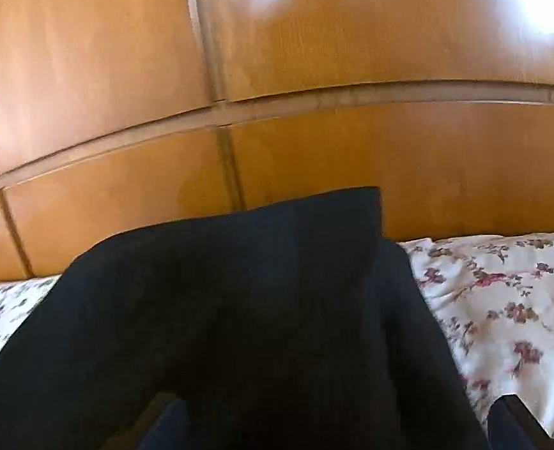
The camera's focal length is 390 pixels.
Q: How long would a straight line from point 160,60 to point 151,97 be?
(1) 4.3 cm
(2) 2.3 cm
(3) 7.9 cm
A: 1
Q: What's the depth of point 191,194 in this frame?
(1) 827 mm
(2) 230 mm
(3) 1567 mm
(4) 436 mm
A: 4
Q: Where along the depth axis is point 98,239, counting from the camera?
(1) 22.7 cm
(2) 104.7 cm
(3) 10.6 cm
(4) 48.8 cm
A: 4
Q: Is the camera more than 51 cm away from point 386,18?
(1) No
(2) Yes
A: 1
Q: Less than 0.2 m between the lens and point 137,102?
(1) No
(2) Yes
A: 1
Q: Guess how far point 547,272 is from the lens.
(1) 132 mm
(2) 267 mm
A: 2
